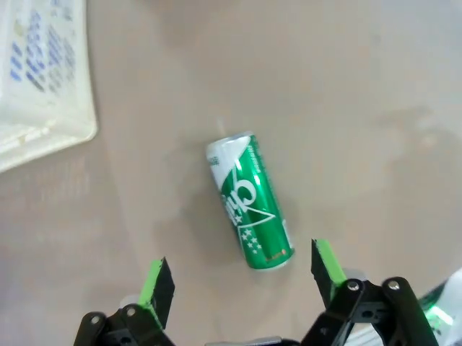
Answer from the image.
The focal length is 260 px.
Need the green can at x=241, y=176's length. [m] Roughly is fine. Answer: 0.13 m or so.
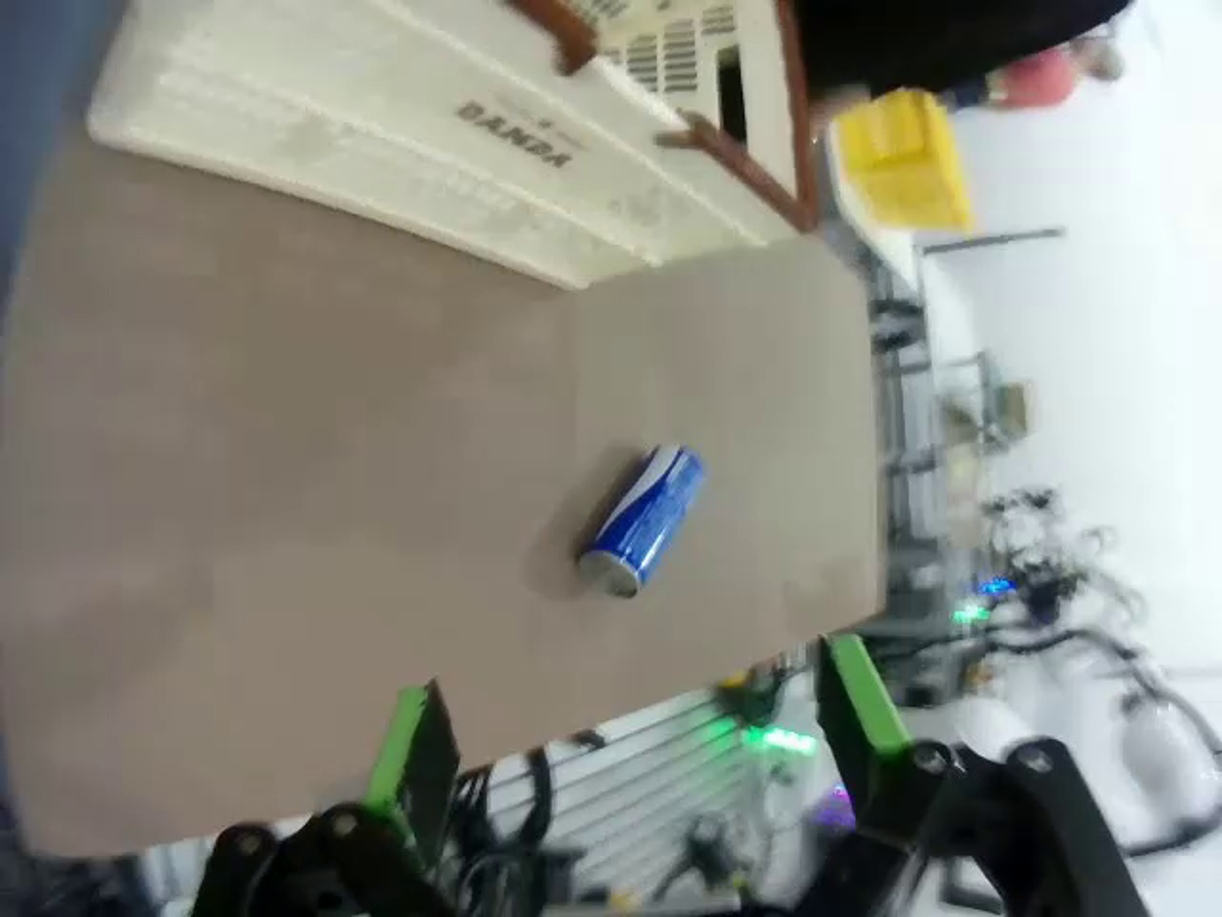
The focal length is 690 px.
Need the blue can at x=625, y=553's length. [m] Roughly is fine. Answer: 0.13 m or so.
